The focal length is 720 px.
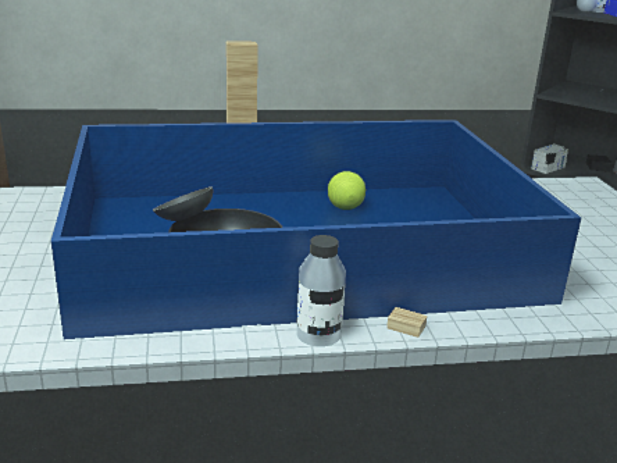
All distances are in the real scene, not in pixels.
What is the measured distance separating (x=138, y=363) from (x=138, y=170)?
0.448 metres

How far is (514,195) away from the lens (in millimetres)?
993

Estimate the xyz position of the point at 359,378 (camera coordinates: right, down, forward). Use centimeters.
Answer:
(13.9, 40.3, 195.4)

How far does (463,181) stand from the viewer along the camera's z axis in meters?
1.162

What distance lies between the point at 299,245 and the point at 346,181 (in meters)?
0.329

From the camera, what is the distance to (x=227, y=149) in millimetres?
1138

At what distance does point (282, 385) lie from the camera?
1.912 m

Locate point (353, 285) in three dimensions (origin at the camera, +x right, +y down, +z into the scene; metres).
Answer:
(0.052, 0.063, 0.828)

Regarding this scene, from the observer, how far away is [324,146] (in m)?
1.169

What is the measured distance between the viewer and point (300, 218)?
1.095m

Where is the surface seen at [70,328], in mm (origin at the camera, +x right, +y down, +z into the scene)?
(-259, 106, 780)

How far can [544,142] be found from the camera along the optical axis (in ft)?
9.155

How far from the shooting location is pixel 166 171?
1.134 meters

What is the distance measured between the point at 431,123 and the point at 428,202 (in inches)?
5.20

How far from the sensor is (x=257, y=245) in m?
0.781

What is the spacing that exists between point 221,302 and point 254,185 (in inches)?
15.83
